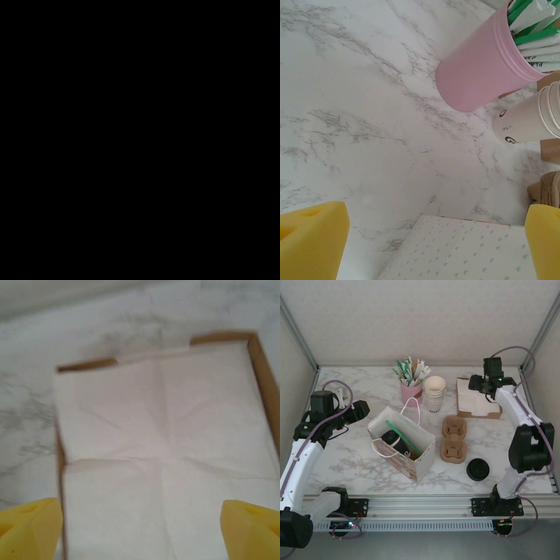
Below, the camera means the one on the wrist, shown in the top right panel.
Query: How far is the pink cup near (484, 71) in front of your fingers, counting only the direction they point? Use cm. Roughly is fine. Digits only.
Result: 26
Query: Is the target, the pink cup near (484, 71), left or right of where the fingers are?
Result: right
